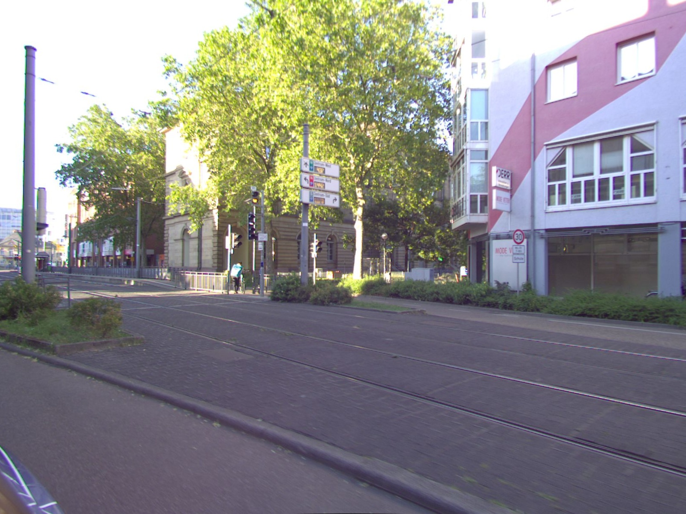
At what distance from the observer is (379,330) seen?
10.1 metres

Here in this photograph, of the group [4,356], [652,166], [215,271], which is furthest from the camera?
[215,271]

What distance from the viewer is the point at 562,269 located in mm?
20082

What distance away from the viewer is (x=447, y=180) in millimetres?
20536

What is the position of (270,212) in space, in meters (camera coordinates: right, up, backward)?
(-5.38, 3.19, -31.82)

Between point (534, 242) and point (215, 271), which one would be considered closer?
point (534, 242)

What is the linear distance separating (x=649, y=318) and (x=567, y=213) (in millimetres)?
5206

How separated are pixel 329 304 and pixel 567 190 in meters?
10.2

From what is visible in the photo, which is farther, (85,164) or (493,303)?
(85,164)

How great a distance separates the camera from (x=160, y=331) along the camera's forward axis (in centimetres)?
999

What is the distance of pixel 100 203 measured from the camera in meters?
55.6

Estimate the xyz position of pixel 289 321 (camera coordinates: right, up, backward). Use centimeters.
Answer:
(-150, -176, -1206)

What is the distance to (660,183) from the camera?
1409 centimetres

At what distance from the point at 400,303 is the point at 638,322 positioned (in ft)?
33.6

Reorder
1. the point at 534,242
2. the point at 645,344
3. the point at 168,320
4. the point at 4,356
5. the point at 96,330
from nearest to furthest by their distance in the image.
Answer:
1. the point at 4,356
2. the point at 96,330
3. the point at 645,344
4. the point at 168,320
5. the point at 534,242

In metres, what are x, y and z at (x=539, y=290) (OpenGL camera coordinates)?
(7.89, -1.29, -16.99)

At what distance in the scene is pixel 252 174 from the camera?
33.5 metres

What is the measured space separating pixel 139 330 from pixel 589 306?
13.6 metres

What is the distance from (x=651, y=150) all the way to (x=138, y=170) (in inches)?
1863

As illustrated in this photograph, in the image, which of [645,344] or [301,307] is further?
[301,307]

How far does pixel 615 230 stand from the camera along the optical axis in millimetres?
15184

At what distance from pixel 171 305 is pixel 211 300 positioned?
10.1 feet

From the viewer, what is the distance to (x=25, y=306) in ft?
32.5
